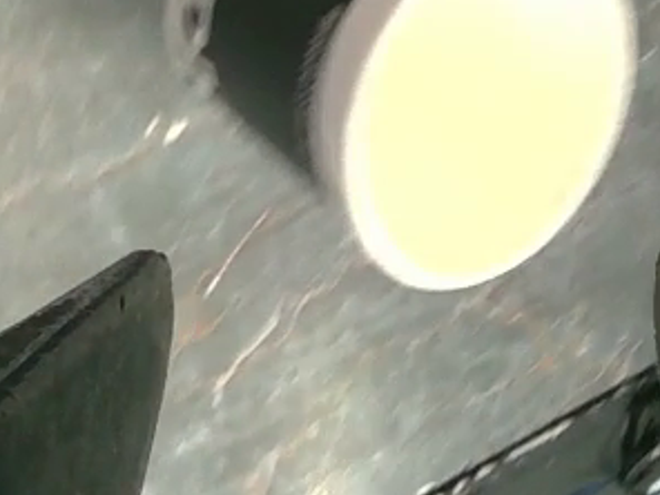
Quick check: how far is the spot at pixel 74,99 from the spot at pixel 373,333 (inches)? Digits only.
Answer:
6.5
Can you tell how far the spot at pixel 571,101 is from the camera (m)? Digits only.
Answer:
0.217
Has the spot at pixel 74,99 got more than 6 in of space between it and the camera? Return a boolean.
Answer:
True
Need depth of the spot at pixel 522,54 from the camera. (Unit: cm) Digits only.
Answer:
20.6
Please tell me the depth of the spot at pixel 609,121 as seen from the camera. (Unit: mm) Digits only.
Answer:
226
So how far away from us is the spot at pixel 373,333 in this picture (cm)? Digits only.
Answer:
39.3
